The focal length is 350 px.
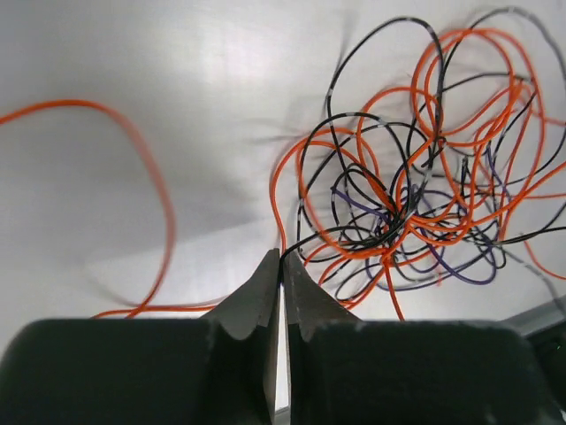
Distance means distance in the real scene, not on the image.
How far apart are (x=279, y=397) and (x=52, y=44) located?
133 mm

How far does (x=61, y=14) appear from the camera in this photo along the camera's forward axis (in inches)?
4.20

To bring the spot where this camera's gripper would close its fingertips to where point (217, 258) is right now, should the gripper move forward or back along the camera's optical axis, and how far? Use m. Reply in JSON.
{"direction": "forward", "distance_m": 0.021}

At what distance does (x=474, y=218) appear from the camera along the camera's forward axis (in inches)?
8.97

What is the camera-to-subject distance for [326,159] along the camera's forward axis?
16.6 cm

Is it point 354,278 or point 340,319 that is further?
point 354,278

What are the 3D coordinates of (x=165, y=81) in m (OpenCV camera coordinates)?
(-0.038, -0.050, 0.125)

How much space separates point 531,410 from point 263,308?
2.46 inches

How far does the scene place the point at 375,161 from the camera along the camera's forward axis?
17.7 cm

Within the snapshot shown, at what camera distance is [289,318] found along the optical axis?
80 millimetres

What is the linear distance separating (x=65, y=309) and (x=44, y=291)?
1.2 cm

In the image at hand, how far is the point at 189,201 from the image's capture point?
151 millimetres

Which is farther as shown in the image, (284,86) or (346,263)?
(346,263)

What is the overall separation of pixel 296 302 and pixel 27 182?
10.6 centimetres

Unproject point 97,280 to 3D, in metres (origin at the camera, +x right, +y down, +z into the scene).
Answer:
(-0.076, 0.026, 0.153)

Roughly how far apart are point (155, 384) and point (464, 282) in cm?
28.7

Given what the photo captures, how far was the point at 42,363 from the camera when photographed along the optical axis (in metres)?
0.03

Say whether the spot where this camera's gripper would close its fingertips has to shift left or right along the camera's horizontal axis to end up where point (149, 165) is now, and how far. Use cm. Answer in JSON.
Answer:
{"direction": "left", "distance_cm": 4.7}

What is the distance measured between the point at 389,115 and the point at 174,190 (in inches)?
4.24

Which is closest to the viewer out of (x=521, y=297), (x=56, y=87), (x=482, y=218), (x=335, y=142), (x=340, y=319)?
(x=340, y=319)

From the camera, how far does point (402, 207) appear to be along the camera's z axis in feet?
0.62

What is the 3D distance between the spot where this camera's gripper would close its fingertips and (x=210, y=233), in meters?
0.03

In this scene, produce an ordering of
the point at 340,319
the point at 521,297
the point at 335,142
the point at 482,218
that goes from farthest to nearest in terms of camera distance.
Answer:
the point at 521,297, the point at 482,218, the point at 335,142, the point at 340,319

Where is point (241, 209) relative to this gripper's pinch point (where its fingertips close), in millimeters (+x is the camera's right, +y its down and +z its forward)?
(-13, -22, 13)

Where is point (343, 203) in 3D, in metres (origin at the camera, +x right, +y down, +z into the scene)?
(0.037, -0.009, 0.183)

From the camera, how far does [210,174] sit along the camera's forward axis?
0.15 m
